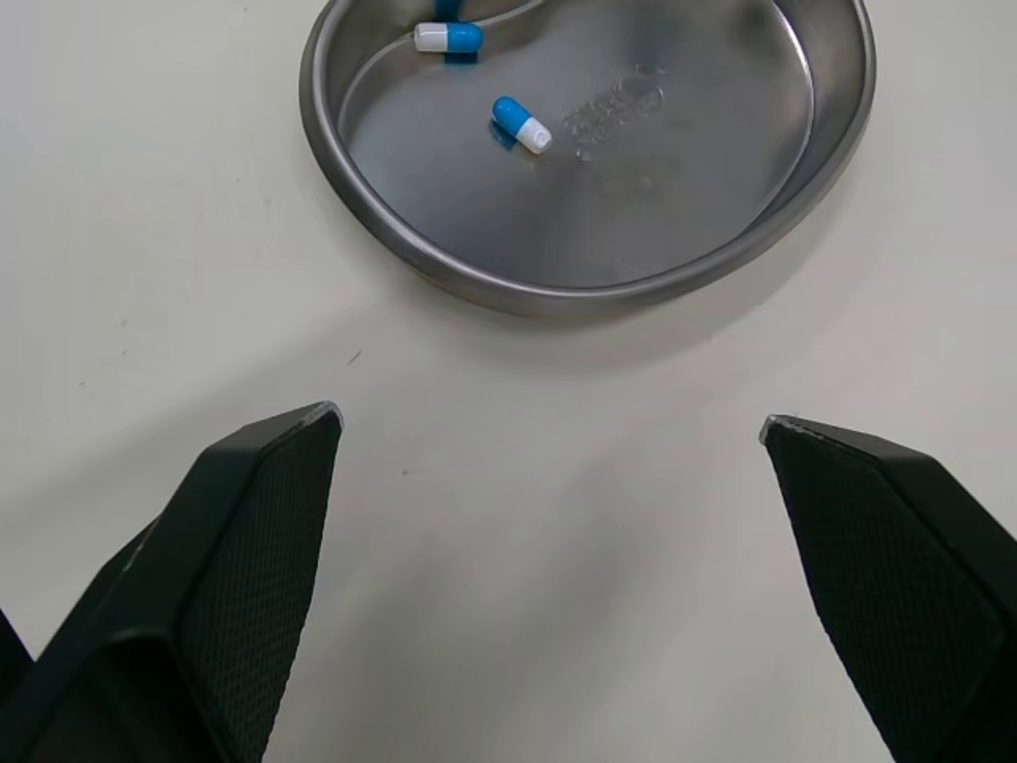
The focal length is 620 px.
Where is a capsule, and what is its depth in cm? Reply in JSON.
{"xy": [514, 118], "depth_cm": 17.1}
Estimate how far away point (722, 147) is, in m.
0.191
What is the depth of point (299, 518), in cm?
8.2
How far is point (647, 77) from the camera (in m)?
0.193
